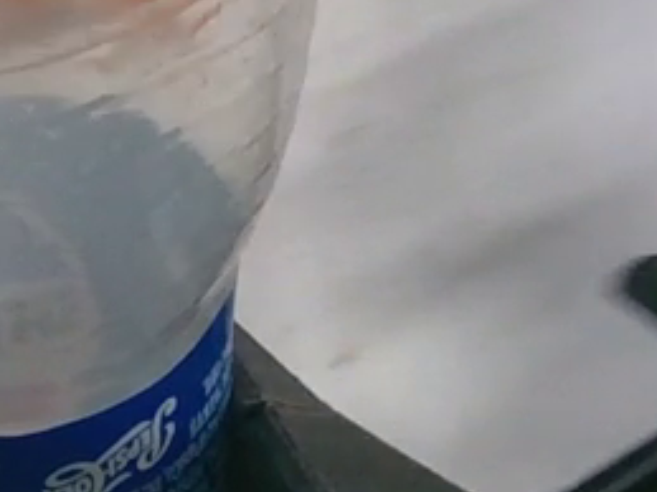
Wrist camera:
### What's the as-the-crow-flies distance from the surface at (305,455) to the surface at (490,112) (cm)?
37.8 cm

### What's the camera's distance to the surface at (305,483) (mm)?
89 mm

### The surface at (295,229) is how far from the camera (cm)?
40.5 cm

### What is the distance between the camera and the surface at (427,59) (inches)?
17.3 in

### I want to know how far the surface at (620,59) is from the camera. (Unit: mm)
506 mm

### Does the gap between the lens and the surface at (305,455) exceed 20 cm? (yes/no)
no

